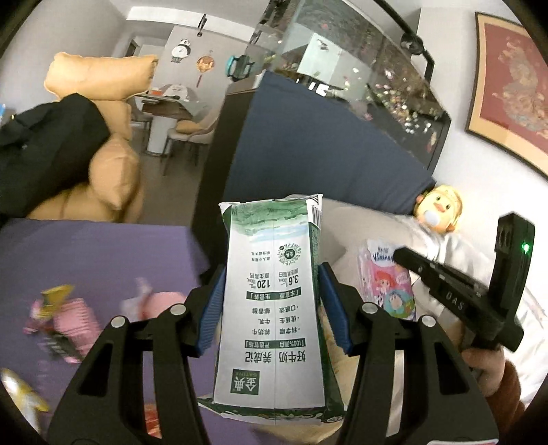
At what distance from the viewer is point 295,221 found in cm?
13.1

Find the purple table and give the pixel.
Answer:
(85, 246)

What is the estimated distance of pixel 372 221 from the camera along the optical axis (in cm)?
50.7

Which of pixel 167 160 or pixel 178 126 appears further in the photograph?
pixel 167 160

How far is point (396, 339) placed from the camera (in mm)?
62

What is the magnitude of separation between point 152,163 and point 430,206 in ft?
8.784

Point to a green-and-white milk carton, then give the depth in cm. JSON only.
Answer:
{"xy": [274, 308], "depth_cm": 9.8}

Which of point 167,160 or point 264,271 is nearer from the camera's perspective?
point 264,271

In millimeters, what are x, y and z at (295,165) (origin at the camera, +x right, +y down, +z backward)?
(58, -133, -513)

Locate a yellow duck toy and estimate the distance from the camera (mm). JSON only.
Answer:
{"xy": [438, 208], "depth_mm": 737}

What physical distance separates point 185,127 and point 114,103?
1331 millimetres

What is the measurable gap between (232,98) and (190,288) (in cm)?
58.8

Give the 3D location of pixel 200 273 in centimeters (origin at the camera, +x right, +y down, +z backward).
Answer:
(-18.7, 14.5, -52.0)

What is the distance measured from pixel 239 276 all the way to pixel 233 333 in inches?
1.29

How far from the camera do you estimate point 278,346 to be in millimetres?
85

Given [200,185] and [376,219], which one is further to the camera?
[200,185]

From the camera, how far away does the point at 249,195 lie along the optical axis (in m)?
0.514

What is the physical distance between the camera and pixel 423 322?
60 mm

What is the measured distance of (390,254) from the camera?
0.199 m

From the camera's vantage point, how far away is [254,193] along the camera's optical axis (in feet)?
1.691
